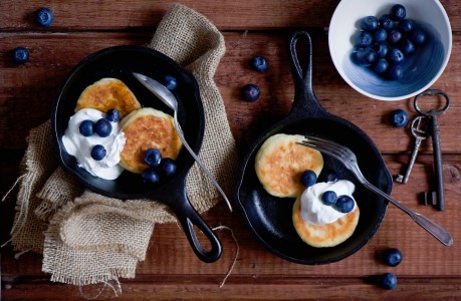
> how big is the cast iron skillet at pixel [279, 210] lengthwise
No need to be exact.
10 inches
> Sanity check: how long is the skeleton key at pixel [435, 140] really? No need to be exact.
5 inches
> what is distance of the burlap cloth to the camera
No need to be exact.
40 inches
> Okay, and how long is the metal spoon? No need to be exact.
7 inches
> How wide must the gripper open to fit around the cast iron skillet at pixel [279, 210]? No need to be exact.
6 inches
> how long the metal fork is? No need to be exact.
7 inches
